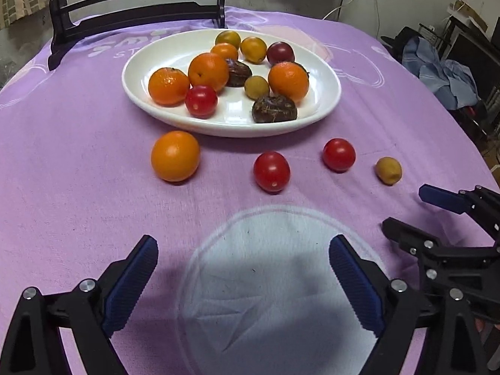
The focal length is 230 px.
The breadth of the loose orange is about 3.7 cm.
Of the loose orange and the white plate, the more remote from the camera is the white plate.
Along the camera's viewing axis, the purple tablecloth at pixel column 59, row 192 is 15.5 cm out.
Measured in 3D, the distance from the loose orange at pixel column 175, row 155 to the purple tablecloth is 11.7 cm.
